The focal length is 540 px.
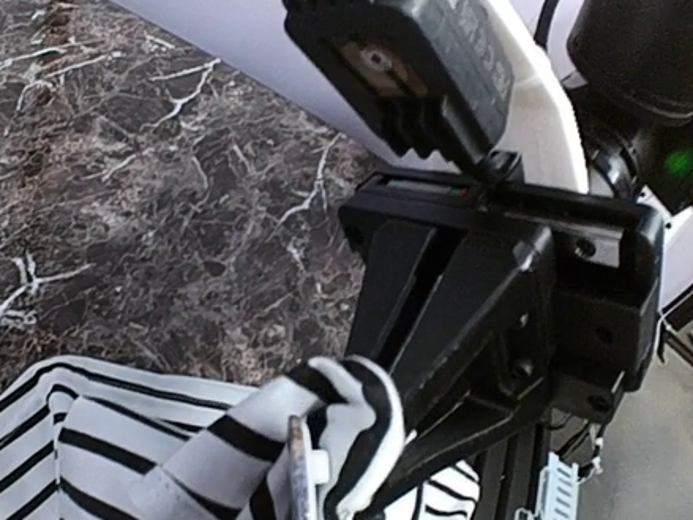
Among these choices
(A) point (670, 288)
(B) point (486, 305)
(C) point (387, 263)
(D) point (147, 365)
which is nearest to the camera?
(B) point (486, 305)

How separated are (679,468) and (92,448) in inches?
24.64

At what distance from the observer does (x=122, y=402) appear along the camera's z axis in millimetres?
285

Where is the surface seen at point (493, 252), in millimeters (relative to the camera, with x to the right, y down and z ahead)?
(37, -2, 135)

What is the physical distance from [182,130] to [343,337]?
0.822ft

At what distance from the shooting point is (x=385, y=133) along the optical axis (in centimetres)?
13.9

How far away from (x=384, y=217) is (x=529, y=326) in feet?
0.18

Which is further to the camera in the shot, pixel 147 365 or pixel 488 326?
pixel 147 365

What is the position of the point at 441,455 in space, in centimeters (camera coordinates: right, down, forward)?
(2.7, 5.4, 14.3)

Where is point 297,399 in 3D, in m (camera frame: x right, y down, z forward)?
(-0.011, 0.032, 0.122)

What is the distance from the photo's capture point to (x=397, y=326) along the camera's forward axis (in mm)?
140

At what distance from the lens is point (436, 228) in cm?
15.0

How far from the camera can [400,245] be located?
15.2 centimetres

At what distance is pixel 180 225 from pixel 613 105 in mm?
327

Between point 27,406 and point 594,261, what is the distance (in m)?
0.28

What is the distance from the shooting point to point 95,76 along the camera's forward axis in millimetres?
484

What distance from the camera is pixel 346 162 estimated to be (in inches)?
23.27

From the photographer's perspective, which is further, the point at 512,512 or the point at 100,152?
the point at 100,152

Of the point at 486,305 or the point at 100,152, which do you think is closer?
the point at 486,305

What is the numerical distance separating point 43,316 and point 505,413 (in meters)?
0.28

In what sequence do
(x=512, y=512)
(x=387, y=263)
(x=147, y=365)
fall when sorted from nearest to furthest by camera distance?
(x=387, y=263) < (x=147, y=365) < (x=512, y=512)

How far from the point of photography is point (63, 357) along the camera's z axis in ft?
0.95

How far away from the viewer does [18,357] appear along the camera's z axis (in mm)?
278
